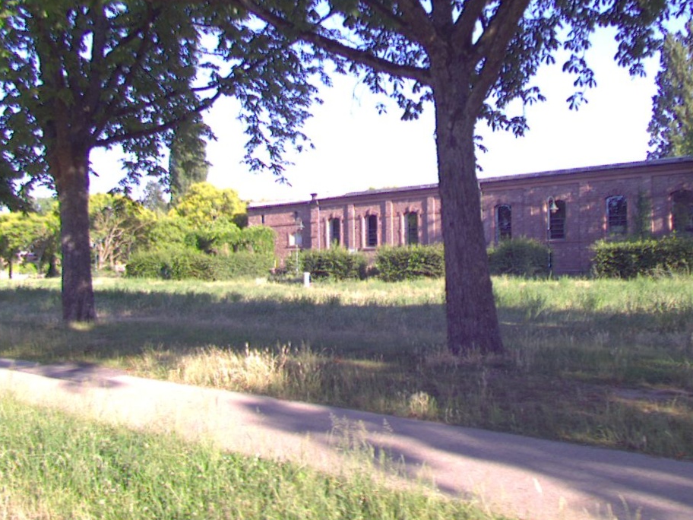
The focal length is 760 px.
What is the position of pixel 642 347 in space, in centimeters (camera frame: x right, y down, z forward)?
(381, 110, 954)

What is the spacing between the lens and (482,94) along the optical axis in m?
8.57

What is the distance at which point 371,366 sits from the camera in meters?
8.94

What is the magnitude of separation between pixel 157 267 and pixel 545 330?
157 ft

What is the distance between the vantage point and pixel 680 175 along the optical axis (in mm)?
44069

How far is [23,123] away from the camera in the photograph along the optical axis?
1463 cm

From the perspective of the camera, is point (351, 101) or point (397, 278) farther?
point (397, 278)

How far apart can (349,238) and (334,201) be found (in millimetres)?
3444

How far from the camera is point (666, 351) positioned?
921 cm

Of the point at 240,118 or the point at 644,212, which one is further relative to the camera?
the point at 644,212

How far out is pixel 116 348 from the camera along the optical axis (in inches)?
505

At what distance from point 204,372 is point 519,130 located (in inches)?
264

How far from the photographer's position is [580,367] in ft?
26.0

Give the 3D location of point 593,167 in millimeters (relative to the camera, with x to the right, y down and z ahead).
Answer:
(15910, -5774, 47894)

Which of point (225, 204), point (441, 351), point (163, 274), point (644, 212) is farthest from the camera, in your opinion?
point (225, 204)

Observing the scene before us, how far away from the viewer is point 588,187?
4819 centimetres

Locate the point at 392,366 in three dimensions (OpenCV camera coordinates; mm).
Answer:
(538, 1196, 8807)

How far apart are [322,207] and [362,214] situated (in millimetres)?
4730

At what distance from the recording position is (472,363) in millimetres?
8438

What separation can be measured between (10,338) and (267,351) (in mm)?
6083

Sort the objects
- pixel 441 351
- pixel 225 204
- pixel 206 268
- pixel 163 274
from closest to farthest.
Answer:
pixel 441 351, pixel 206 268, pixel 163 274, pixel 225 204

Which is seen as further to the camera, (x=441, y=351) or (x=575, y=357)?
(x=441, y=351)

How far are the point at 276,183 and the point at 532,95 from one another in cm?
705
